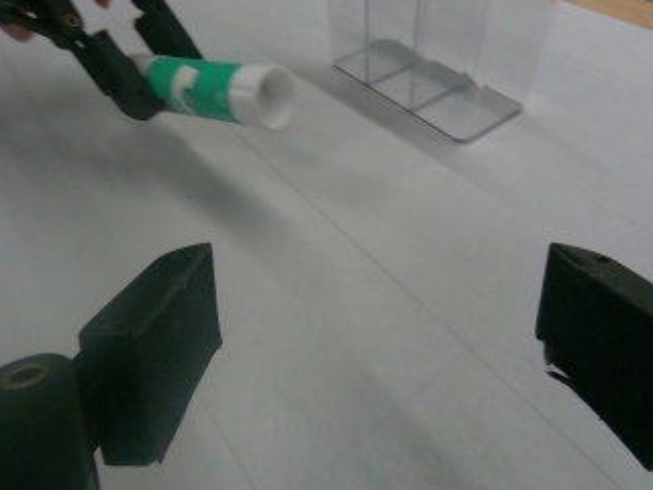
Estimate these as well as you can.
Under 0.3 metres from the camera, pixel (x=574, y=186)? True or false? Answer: true
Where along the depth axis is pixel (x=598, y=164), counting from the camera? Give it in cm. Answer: It's roughly 23.4 centimetres from the lens.
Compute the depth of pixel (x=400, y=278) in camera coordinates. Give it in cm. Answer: Roughly 19.6 centimetres from the viewpoint.
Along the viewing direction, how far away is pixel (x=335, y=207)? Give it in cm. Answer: It's roughly 22.7 centimetres from the lens.
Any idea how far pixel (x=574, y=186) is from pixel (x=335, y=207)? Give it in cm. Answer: The distance is about 12.4 centimetres.
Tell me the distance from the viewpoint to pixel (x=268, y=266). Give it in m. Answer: Roughly 0.206 metres.
